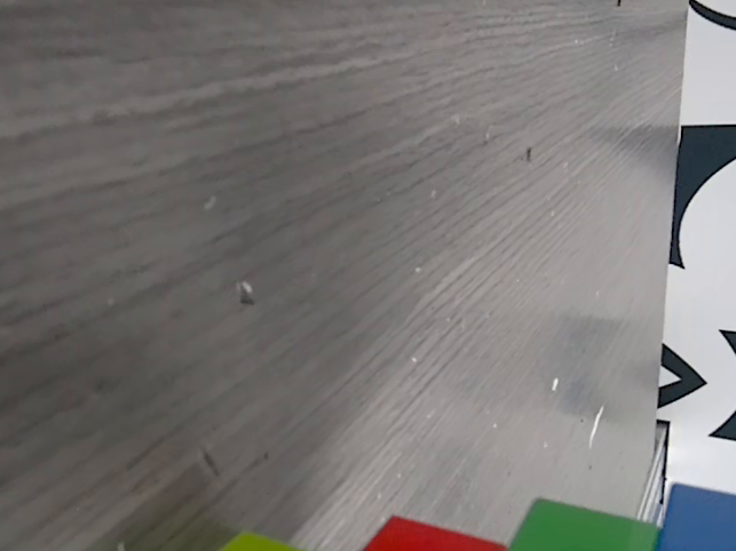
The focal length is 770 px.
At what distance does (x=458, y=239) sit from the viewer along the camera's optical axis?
0.191m

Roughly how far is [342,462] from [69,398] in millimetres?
73

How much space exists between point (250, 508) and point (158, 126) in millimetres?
57

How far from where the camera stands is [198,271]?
10.0cm

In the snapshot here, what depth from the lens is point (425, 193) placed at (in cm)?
16.9

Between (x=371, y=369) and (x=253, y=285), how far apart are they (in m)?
0.047

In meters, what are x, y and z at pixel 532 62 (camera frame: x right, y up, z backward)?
(0.046, 0.057, -0.238)

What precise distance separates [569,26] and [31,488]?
0.248 meters

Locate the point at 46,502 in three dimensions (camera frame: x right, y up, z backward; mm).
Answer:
(-36, -24, -79)

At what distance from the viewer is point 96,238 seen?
82mm

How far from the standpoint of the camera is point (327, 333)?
0.439ft

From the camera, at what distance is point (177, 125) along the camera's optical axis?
9.3cm

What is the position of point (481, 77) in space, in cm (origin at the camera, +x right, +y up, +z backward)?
(2.6, 4.4, -19.6)

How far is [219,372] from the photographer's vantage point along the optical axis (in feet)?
0.348

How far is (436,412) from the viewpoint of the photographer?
0.188 m

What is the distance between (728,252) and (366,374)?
2.010 feet

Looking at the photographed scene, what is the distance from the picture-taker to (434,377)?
0.610 ft

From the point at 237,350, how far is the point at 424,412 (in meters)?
0.082
